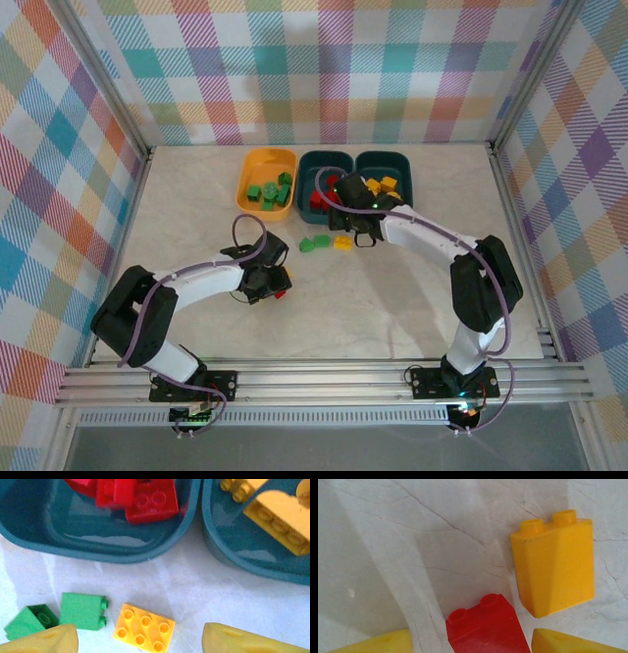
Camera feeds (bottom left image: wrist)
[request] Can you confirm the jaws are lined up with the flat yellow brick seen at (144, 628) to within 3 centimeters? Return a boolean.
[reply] false
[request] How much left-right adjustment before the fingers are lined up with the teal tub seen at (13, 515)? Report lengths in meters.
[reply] Should be 0.107 meters to the left.
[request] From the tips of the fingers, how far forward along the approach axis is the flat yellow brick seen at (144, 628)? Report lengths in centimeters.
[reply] About 6.8 centimeters, forward only.
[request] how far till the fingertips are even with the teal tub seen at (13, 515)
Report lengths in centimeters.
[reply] Approx. 11.0 centimeters.
